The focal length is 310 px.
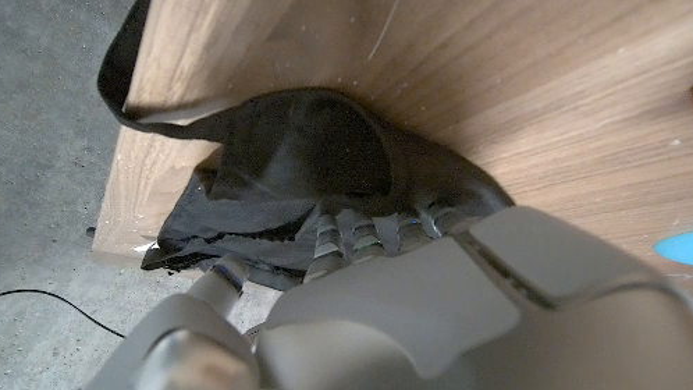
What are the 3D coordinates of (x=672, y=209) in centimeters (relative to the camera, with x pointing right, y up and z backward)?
(17.9, -0.7, -18.8)

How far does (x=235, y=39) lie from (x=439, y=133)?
0.271 feet

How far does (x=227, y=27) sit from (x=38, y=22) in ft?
3.69

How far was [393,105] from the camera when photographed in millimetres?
119

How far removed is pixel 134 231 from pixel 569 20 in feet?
1.43

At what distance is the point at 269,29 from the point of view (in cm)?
9.0

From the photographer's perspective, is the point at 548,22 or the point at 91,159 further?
the point at 91,159

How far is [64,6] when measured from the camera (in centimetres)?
81.1

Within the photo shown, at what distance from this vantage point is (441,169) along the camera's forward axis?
12.8 centimetres

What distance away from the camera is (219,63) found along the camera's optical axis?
103mm

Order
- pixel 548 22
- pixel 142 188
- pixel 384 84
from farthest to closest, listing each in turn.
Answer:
pixel 142 188, pixel 384 84, pixel 548 22

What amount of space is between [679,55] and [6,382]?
1056 millimetres

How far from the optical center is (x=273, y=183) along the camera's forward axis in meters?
0.15

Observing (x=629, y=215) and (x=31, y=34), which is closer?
(x=629, y=215)

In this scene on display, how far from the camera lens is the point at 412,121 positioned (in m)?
0.12

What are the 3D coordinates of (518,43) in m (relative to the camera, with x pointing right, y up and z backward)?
(0.049, 0.040, -0.091)

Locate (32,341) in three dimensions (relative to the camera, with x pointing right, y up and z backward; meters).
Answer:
(-0.711, -0.306, -0.654)

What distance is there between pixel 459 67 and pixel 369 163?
4.8 cm

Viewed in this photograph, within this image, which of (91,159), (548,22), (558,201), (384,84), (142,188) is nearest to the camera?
(548,22)

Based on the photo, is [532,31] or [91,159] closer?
[532,31]

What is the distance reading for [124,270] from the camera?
0.79 m

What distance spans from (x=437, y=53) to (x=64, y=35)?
1152 millimetres

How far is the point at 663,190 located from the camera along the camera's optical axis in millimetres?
168
